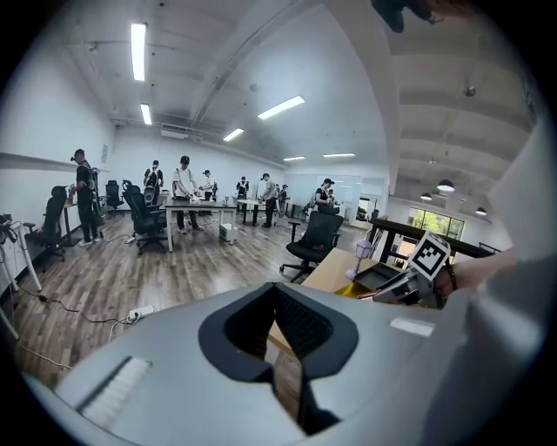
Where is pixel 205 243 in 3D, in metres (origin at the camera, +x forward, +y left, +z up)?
(2.408, 1.404, -0.426)

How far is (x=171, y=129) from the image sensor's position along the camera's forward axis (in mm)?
3354

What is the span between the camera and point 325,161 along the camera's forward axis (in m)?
5.60

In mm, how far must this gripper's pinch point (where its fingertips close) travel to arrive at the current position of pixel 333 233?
1458

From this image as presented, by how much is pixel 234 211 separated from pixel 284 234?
1.81 meters

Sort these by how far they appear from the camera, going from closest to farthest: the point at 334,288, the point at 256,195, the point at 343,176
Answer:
the point at 334,288, the point at 343,176, the point at 256,195

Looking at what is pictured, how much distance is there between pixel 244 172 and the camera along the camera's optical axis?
6.05 m

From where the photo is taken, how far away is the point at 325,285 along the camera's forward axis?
473 millimetres

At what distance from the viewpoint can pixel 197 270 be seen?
1.57 m

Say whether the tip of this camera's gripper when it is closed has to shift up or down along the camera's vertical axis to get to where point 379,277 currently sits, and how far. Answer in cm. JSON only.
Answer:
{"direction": "down", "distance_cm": 17.6}

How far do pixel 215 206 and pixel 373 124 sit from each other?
193.49 inches

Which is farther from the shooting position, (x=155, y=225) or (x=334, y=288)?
(x=155, y=225)

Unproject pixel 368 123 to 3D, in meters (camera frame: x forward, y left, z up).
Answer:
(2.972, -2.812, 3.029)

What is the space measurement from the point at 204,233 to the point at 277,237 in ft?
5.94

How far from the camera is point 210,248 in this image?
7.330 feet

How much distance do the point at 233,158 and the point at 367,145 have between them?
18.990ft

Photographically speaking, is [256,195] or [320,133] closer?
[320,133]

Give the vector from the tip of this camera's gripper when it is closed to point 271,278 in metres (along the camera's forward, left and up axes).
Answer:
(1.604, 0.085, -0.717)

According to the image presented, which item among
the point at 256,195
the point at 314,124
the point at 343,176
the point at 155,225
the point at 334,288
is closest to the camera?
the point at 334,288

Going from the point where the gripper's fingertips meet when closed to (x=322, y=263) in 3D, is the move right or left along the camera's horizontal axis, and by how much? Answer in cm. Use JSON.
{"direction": "right", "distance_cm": 23.2}

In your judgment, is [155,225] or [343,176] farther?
[343,176]

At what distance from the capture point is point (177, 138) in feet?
12.58

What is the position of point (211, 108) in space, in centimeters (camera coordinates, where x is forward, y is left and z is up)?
(320.3, 209.1, 367.4)

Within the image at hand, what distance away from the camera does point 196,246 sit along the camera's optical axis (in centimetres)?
222.5

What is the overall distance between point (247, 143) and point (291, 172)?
8.283ft

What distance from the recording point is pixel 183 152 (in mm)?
4165

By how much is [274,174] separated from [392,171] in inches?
216.83
